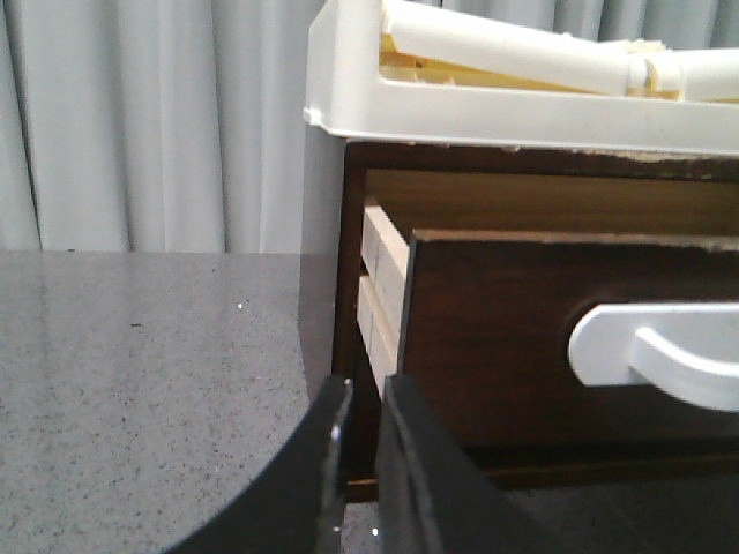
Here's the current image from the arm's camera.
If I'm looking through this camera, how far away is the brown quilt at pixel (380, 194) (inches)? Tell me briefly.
This photo doesn't show any brown quilt.
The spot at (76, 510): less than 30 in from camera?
yes
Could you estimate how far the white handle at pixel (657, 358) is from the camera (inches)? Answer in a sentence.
From the viewpoint of this photo, the white handle at pixel (657, 358) is 7 in away.
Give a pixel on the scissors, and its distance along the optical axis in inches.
I'd need a view that shows the scissors, and this one doesn't.
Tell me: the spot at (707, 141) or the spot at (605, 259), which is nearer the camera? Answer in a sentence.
Of the spot at (707, 141) and the spot at (605, 259), the camera is closer to the spot at (605, 259).
